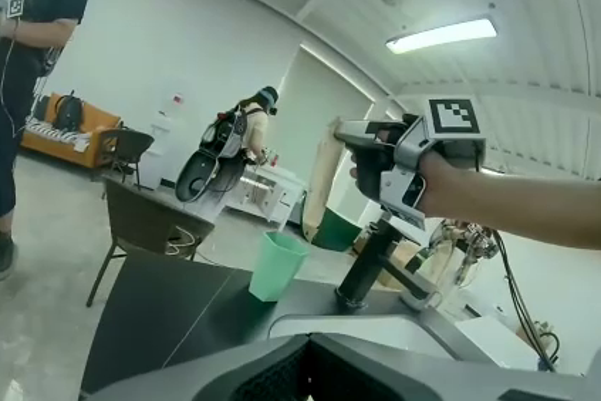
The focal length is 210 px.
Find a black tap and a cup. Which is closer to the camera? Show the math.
Black tap: at (368, 266), depth ~ 40.0 cm
Cup: at (274, 263), depth ~ 29.0 cm
Depths: 29.0 < 40.0
Answer: cup
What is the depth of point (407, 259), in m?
2.970
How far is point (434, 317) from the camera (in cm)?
55.5
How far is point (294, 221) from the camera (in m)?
3.448
